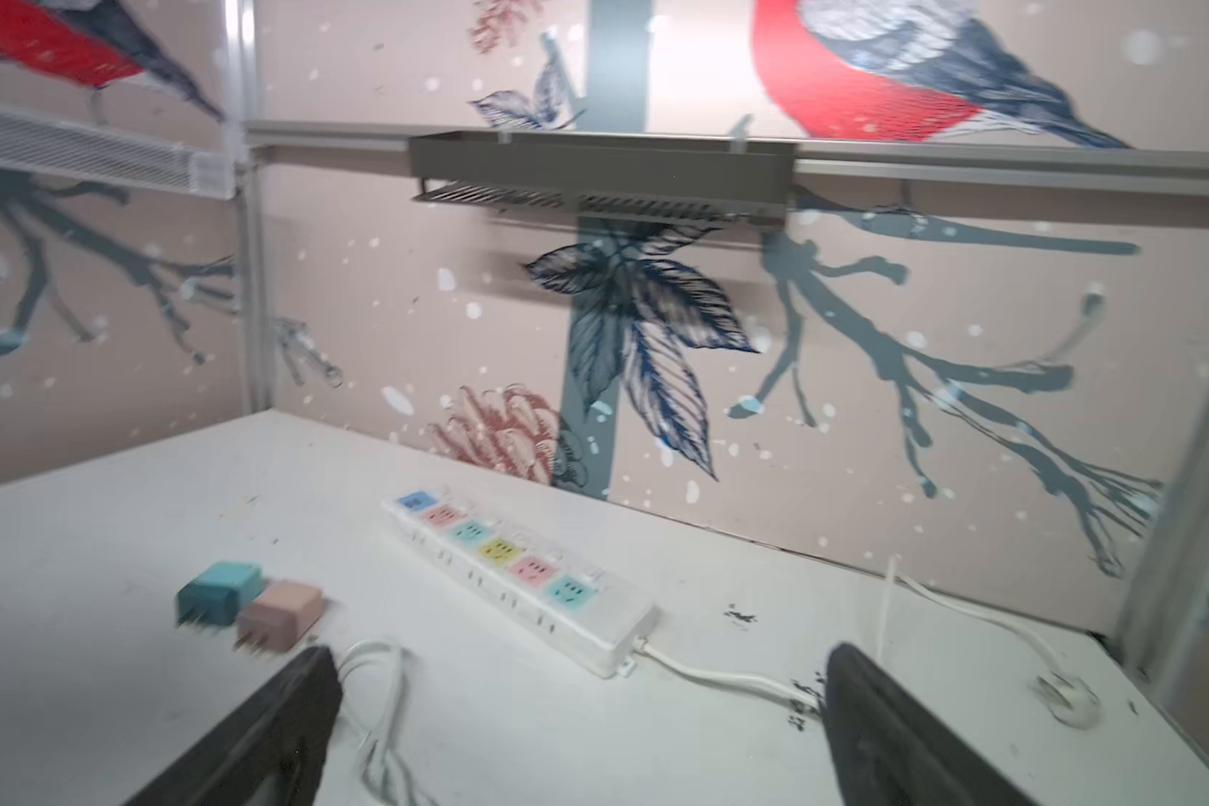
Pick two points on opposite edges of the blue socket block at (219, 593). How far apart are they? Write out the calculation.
Actual span ~ 4.8 cm
Edges: (218, 625), (221, 562)
Apparent span = sqrt((221 - 218)**2 + (625 - 562)**2) = 63 px
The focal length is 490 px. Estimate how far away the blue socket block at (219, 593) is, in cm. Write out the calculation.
Distance from the camera = focal length * actual span / apparent span = 490 * 4.8 / 63 = 37.3 cm
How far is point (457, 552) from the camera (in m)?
0.46
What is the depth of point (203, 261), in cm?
76.2
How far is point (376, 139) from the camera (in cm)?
67.7
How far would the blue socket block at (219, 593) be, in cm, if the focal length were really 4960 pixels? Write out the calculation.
Distance from the camera = focal length * actual span / apparent span = 4960 * 4.8 / 63 = 377.9 cm
